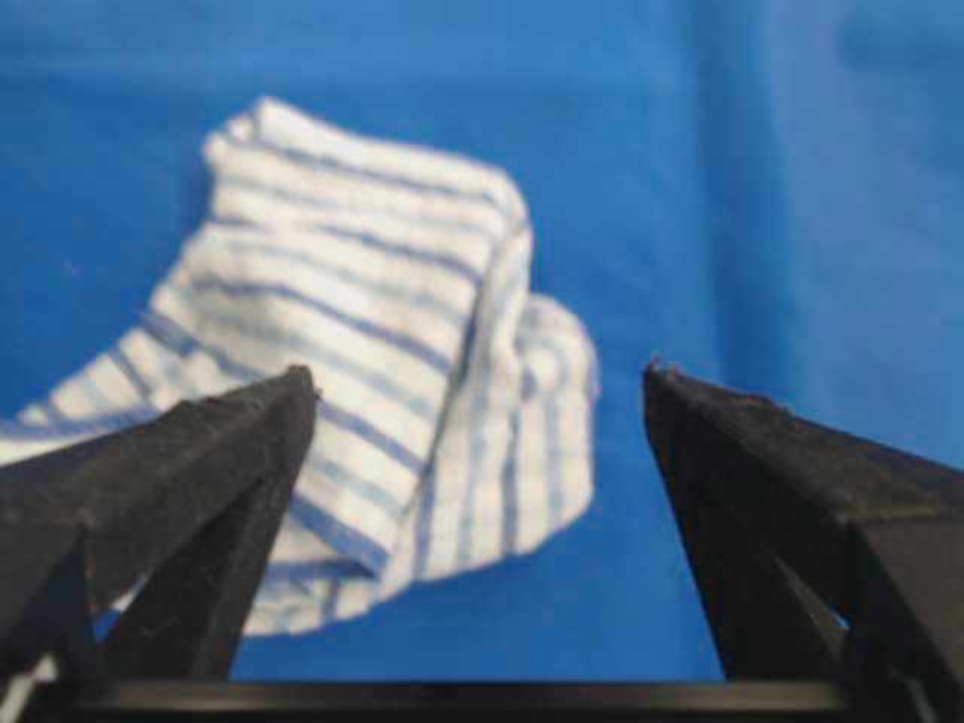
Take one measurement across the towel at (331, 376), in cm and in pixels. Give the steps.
Actual size ≈ 15.4 cm
Endpoints: (175, 263), (551, 535)
Size in the image = sqrt((551 - 175)^2 + (535 - 263)^2) = 464 px
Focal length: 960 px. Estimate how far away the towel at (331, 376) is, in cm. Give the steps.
Depth = focal length * actual size / size in the image = 960 * 15.4 / 464 = 31.9 cm
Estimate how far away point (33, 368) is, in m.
0.319
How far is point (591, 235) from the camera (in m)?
0.332
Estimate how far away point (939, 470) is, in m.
0.105
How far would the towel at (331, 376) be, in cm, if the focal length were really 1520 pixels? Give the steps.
Depth = focal length * actual size / size in the image = 1520 * 15.4 / 464 = 50.4 cm
